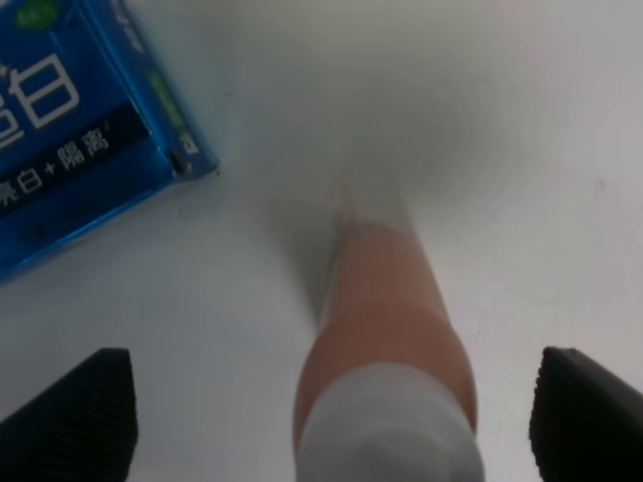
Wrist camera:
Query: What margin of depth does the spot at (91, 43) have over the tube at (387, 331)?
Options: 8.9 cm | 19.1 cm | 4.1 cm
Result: 4.1 cm
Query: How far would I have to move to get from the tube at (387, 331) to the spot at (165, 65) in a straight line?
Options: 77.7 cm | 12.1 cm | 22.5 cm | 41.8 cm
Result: 12.1 cm
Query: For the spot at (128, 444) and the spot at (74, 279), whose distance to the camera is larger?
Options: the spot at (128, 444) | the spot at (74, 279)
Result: the spot at (74, 279)
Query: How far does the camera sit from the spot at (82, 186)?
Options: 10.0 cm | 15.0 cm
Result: 15.0 cm
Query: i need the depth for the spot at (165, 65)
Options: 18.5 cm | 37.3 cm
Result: 18.5 cm
